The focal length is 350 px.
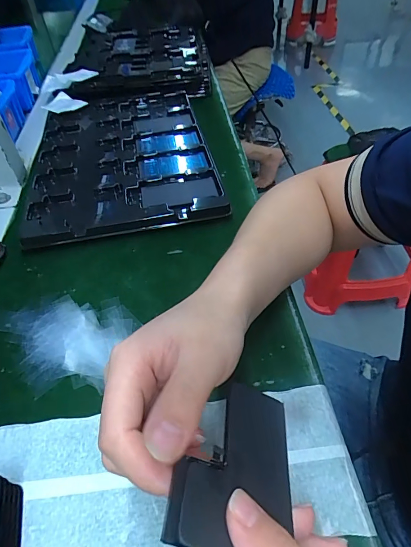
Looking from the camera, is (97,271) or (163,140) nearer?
(97,271)

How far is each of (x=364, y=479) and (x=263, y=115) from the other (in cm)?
154.2

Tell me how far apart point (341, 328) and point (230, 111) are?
2.843ft

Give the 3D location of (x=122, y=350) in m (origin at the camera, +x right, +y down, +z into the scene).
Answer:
(-0.040, 0.037, 0.169)

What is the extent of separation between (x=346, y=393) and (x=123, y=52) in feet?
2.229

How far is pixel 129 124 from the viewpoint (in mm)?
520

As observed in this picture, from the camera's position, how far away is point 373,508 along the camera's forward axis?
401 millimetres

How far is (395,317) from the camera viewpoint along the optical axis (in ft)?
3.818

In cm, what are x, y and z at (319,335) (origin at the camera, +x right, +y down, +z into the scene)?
(36.9, 20.0, 114.9)

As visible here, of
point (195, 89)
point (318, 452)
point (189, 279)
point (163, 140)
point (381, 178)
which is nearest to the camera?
point (318, 452)

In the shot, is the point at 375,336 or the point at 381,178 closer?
the point at 381,178

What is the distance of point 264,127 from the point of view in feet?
5.423

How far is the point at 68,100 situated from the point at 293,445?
1.900 feet

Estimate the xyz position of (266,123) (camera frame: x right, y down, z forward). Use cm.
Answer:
(28.2, -69.7, 164.5)

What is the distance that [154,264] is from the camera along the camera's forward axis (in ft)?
1.193

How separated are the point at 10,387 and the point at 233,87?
1.239 metres

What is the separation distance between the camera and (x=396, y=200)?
0.872 ft

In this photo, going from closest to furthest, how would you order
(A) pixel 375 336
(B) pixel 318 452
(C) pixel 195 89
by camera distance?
(B) pixel 318 452 → (C) pixel 195 89 → (A) pixel 375 336

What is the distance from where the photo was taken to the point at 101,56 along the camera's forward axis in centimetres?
65.0

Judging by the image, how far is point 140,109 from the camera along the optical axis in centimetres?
56.3

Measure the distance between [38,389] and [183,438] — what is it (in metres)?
0.191

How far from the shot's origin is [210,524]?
0.461ft

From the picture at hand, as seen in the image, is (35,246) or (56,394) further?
(35,246)
